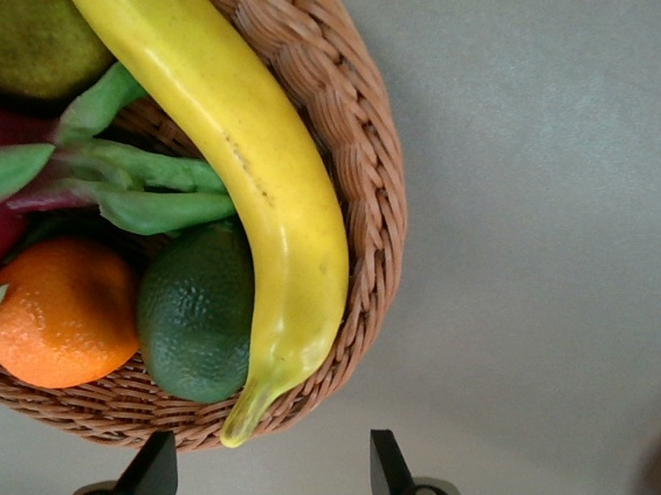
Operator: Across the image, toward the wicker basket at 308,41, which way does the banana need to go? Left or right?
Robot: right
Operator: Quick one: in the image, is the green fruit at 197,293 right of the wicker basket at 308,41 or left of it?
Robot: left
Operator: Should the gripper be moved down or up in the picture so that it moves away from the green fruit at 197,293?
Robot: down
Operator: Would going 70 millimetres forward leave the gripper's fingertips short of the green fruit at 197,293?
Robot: no
